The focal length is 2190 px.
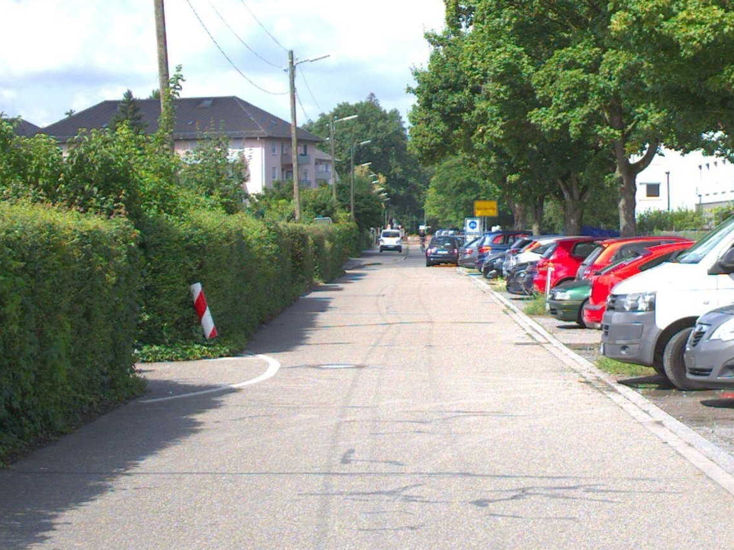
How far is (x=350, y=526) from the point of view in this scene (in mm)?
11680

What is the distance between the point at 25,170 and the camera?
27.1 m

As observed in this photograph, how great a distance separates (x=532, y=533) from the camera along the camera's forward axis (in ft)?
37.5

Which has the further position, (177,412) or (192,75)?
(192,75)

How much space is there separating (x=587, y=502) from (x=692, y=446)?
3.67m

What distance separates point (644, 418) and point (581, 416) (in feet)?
1.80

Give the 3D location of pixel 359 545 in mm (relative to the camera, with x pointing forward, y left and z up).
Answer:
(10992, 39, -1345)

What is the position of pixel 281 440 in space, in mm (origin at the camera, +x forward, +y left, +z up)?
(16627, 642, -1247)

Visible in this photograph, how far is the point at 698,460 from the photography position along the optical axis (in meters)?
15.1

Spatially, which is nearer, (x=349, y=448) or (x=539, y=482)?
(x=539, y=482)

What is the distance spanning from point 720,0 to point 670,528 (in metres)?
11.4

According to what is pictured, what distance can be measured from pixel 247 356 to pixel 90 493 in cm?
1509

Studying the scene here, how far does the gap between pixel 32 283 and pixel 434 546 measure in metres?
4.86

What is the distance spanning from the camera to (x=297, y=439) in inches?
659

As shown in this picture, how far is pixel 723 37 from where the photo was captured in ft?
71.8

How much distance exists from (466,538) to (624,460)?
13.6ft

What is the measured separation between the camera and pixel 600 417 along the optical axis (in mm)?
18677

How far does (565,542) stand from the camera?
11078 millimetres

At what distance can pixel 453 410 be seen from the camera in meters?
19.5

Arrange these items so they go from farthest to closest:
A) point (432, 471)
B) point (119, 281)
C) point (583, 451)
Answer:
point (119, 281)
point (583, 451)
point (432, 471)

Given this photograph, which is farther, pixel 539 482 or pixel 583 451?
pixel 583 451

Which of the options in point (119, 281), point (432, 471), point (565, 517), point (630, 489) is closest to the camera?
point (565, 517)

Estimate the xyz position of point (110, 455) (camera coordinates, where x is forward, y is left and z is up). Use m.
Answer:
(15.54, 1.81, -1.26)
